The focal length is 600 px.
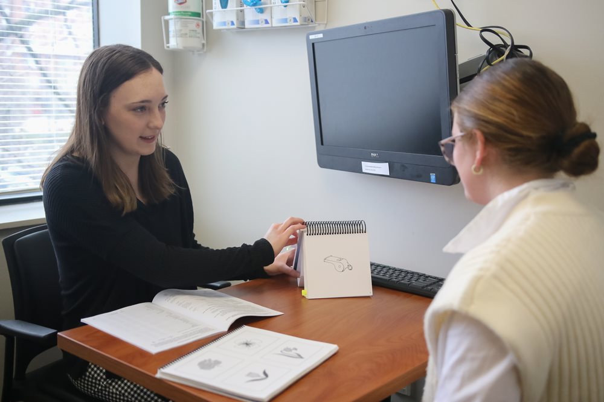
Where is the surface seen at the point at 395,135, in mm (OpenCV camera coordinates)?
(271, -190, 1749)

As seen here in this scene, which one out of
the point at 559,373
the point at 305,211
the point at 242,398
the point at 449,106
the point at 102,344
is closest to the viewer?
the point at 559,373

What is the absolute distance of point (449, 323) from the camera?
845 millimetres

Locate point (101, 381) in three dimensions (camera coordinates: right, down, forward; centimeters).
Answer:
(-49, 44, 147)

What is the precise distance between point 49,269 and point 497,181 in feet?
4.41

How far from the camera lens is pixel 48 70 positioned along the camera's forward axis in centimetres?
250

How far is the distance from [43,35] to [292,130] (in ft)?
3.73

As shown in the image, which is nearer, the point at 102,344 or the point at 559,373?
the point at 559,373

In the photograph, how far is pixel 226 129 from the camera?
8.07 feet

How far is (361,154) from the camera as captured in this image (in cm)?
188

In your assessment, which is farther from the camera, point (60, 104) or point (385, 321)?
point (60, 104)

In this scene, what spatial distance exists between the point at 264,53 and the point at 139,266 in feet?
3.54

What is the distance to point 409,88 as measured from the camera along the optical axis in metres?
1.65

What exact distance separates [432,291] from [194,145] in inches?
53.8

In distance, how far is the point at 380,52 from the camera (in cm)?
171

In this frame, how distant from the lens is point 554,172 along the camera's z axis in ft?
3.24

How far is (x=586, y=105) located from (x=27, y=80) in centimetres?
207

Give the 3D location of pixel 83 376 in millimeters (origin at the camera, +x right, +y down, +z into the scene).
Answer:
(-545, 438, 1501)

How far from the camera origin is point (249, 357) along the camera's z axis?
3.85 feet

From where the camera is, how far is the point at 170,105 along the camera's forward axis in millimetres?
2641

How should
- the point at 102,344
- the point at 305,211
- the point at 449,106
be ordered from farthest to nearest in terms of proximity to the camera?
the point at 305,211 → the point at 449,106 → the point at 102,344

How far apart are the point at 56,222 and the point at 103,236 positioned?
0.16 metres
